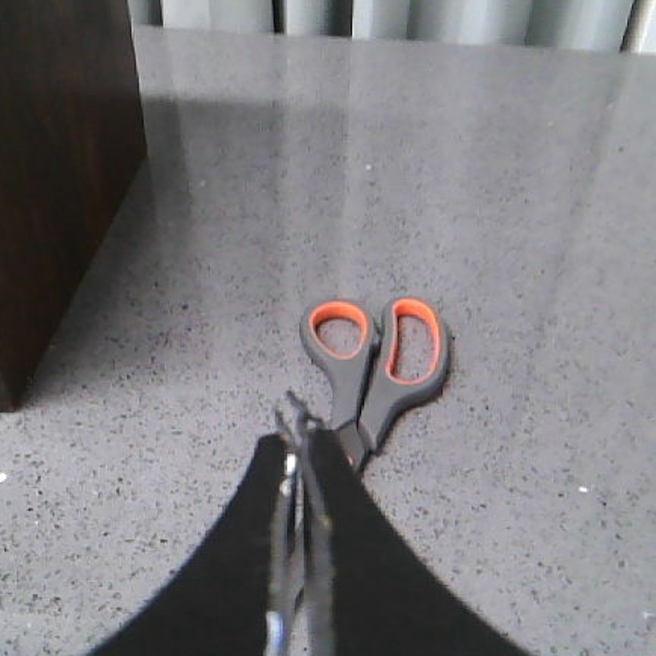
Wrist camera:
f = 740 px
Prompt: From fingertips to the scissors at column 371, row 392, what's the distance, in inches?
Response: 9.5

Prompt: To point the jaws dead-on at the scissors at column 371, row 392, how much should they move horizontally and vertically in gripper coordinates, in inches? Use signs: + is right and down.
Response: (1.5, 4.0)

